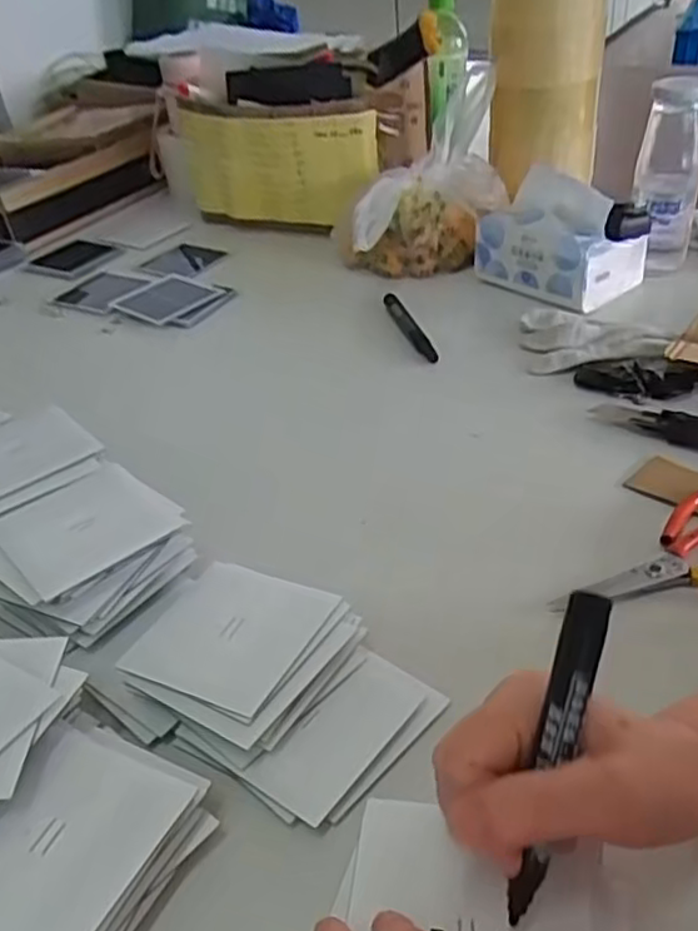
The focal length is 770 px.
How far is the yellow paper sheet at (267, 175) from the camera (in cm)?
89.8
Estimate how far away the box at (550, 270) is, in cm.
75.2
